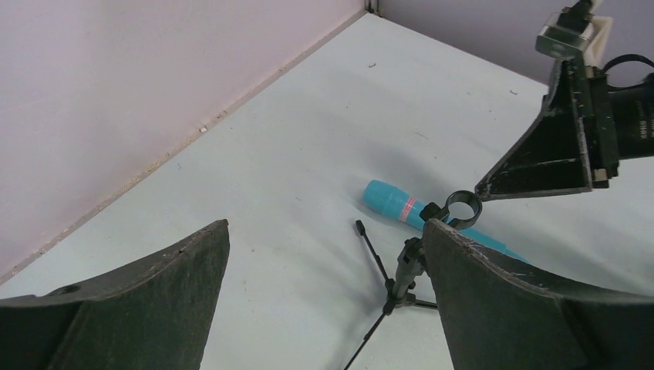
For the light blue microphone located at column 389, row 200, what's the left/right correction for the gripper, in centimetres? Right: 8.6 cm
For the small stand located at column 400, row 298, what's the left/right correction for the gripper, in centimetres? Right: 8.5 cm
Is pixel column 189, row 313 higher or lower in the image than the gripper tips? Lower
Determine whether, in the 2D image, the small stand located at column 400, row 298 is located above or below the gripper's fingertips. Below
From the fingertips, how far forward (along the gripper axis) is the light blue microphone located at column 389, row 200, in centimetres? Approx. 20.3 cm
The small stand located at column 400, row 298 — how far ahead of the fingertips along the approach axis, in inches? Approx. 2.6 in
